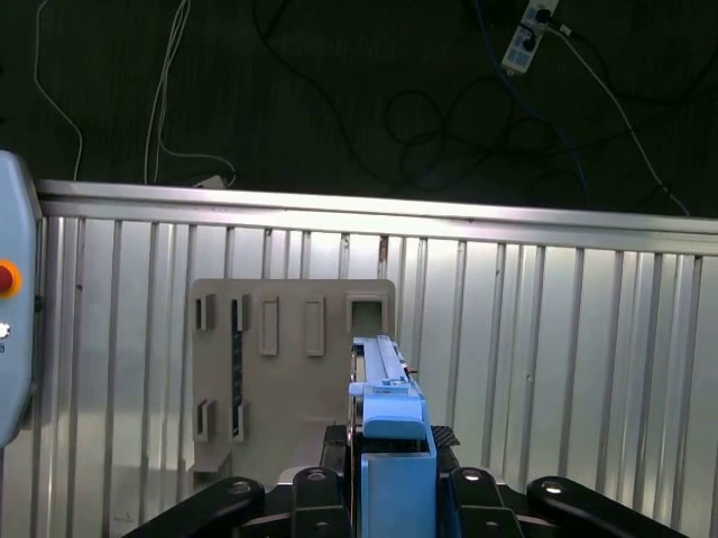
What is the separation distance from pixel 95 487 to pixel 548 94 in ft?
4.48

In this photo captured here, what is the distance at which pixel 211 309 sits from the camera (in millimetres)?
448

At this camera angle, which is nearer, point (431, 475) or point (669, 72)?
point (431, 475)

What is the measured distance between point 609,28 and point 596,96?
0.20 metres

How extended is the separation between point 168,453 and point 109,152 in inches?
45.17

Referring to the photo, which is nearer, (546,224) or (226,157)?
(546,224)

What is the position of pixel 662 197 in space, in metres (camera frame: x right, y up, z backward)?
(0.877, 0.224, -1.263)

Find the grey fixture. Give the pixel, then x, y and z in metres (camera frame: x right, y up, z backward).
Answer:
[290,364], at (-0.068, -0.091, -0.453)

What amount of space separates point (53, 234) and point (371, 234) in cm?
33.7

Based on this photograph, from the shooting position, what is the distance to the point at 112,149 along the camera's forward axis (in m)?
1.31

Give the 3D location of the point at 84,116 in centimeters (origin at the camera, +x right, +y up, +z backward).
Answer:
(-81.7, 47.9, -131.8)

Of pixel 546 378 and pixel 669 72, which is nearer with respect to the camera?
pixel 546 378

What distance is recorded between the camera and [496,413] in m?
0.46

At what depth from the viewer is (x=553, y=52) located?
125.7 cm

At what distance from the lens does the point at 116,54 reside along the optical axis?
51.68 inches

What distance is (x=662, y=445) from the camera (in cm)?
45.3

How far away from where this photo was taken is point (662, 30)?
125.3 centimetres

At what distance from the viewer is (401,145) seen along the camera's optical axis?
1.28m

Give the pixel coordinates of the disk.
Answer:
[385, 376]
